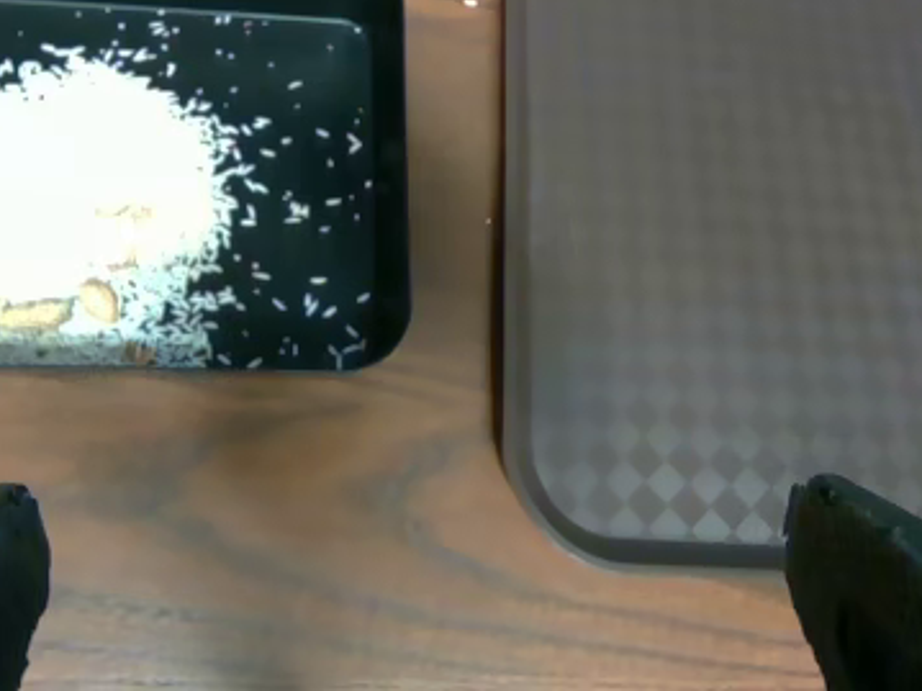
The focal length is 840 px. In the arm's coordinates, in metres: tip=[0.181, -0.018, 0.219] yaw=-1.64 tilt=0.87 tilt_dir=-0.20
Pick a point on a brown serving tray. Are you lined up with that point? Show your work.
Brown serving tray: pixel (823, 294)
Spot straight below the gripper: (309, 566)
Gap right in the image ≈ 0.224 m
Gap up in the image ≈ 0.116 m
Image right, in the arm's axes = (cos(yaw), sin(yaw)) = (cos(-1.64), sin(-1.64)) = (-0.069, -0.998)
Image up, in the arm's axes = (-sin(yaw), cos(yaw)) = (0.998, -0.069)
Move = gap right × image right + gap up × image up = 0.224 × (-0.069, -0.998) + 0.116 × (0.998, -0.069) = (0.100, -0.232) m
New position = tip + move = (0.181, -0.018) + (0.100, -0.232) = (0.281, -0.250) m
Length of the move = √(0.100² + (-0.232)²) = 0.253 m
Lined up (within 0.02 m)? 0.253 ≥ 0.02, so no
